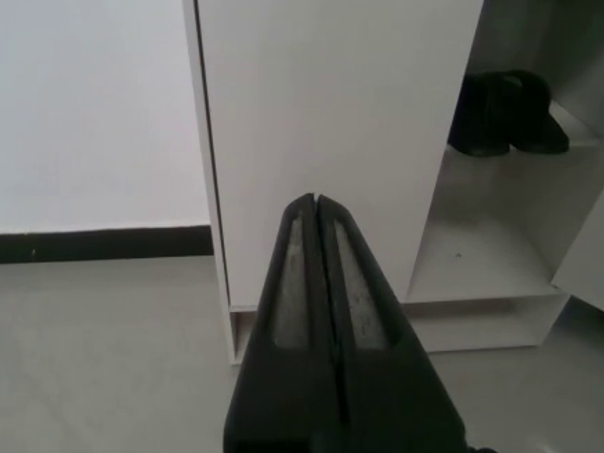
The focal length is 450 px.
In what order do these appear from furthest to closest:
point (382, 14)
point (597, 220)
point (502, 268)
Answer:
point (502, 268) → point (597, 220) → point (382, 14)

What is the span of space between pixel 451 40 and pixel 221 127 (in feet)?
0.719

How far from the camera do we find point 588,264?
2.010 ft

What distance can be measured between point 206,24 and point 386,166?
8.92 inches

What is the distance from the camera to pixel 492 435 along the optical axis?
0.653m

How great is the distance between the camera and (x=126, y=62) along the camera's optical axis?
63.8 centimetres

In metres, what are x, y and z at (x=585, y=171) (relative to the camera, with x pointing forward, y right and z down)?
(0.608, 0.370, -0.072)

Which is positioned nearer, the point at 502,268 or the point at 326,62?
the point at 326,62

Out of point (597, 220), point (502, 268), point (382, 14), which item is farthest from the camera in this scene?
point (502, 268)

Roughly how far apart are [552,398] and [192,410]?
0.540 m

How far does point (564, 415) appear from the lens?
67.8 cm

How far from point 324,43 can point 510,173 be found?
52.3 cm

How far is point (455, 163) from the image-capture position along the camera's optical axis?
83.3cm

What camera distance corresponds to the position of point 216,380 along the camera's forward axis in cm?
67.6

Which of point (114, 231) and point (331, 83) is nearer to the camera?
point (331, 83)

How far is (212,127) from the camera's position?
1.377 feet

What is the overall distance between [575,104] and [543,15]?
15.3 centimetres

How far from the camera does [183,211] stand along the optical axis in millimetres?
804

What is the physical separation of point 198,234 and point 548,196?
579 millimetres

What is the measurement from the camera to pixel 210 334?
2.398 feet

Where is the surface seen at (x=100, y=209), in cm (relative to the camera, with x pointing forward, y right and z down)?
(78.0, -36.0, -3.1)

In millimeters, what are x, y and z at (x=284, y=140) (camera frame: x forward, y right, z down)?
(441, -19, -85)

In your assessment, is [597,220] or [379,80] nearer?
[379,80]
